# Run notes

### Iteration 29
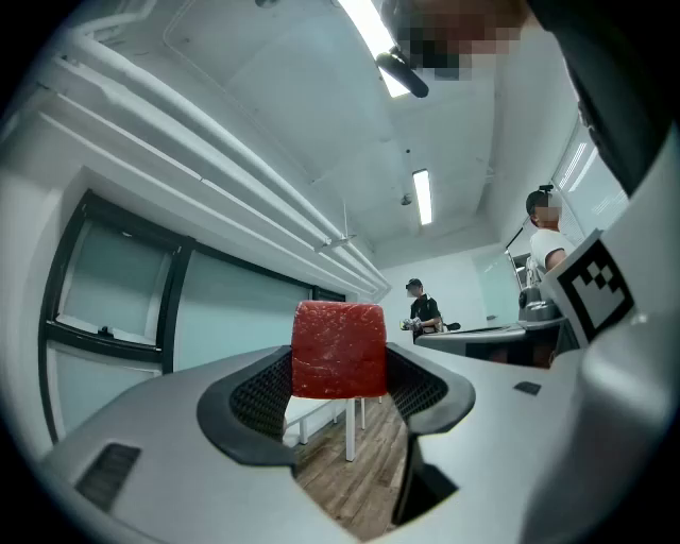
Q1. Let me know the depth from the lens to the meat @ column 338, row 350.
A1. 0.10 meters


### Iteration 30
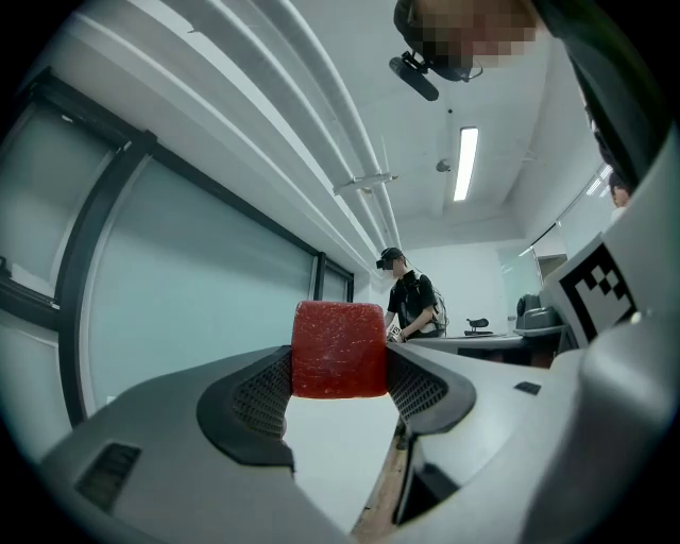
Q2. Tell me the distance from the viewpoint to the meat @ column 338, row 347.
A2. 0.09 meters

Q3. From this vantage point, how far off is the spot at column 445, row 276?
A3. 2.64 meters

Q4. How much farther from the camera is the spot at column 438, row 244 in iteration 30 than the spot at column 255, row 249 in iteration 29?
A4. 1.59 meters

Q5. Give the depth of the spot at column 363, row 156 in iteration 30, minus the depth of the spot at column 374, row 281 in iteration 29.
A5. -2.18 meters

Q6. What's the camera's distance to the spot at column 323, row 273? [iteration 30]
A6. 1.66 meters

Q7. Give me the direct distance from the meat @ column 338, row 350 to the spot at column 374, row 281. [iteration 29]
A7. 2.98 meters

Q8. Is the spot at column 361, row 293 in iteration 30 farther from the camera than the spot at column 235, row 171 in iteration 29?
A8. yes

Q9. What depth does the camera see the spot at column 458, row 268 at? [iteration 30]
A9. 2.57 meters

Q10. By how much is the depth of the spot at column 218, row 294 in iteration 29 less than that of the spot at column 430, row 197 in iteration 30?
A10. 1.46 meters

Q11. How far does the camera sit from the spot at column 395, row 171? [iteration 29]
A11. 2.19 meters

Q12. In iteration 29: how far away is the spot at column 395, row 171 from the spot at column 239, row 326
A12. 2.88 meters

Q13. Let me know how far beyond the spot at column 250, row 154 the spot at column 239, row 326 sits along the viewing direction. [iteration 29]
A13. 0.58 meters

